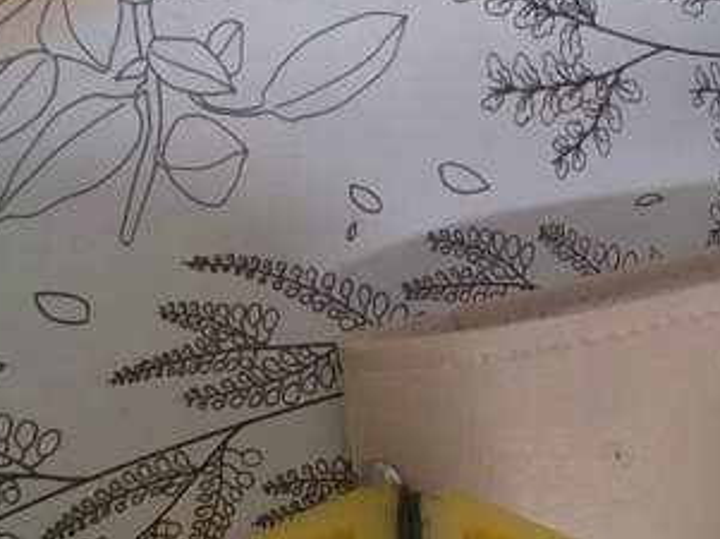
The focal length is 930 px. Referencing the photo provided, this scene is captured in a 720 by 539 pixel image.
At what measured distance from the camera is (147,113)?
3.77 inches

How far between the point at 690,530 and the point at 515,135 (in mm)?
50

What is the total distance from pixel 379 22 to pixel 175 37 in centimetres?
2.4

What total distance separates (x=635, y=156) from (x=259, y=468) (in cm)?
6.3

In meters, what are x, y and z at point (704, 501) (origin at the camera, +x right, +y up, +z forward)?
(0.038, -0.026, 0.104)

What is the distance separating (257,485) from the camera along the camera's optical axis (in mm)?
102

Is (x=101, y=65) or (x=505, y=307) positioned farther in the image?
(x=505, y=307)

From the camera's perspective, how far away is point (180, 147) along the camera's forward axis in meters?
0.10

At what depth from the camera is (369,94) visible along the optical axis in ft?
0.35

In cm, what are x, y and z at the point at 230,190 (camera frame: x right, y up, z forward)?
(-1.4, 0.9, 10.0)

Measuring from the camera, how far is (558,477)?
0.10m

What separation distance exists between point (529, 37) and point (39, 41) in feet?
0.19

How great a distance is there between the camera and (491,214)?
114 mm

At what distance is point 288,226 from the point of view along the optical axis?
0.10 meters

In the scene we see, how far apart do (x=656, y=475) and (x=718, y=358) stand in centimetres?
1.5

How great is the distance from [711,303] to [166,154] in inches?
2.43

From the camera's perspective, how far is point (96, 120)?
0.09 meters

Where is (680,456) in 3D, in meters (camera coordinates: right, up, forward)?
(0.035, -0.020, 0.102)

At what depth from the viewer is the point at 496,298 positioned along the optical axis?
11.4cm
